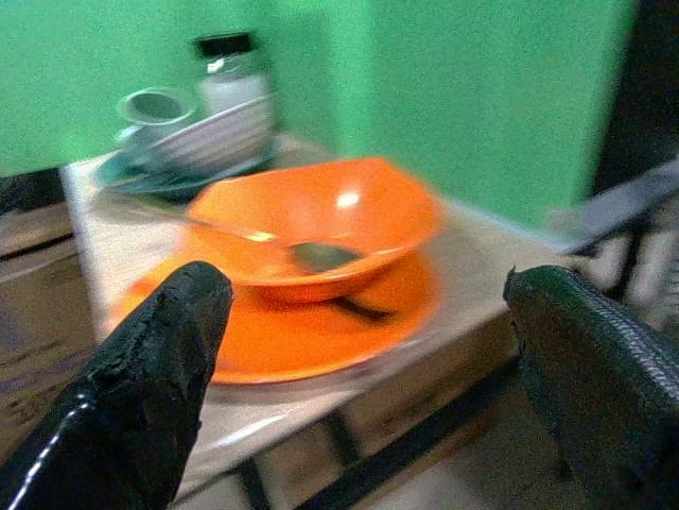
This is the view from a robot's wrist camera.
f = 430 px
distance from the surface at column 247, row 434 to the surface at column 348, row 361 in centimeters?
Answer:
Roughly 6.3 cm
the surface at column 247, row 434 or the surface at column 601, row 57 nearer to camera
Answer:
The surface at column 247, row 434
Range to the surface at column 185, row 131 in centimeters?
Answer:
Roughly 41.1 cm
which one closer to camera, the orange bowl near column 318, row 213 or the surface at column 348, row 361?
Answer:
The surface at column 348, row 361
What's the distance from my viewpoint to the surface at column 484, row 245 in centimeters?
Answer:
Roughly 34.0 cm
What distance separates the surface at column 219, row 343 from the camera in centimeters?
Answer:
Roughly 9.6 cm
